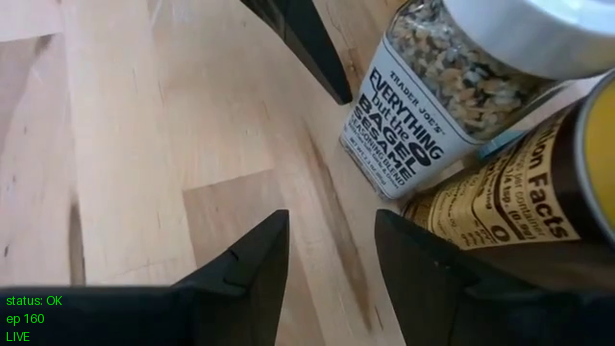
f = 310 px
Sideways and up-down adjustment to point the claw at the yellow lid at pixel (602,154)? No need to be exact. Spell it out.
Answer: four centimetres right, then four centimetres up
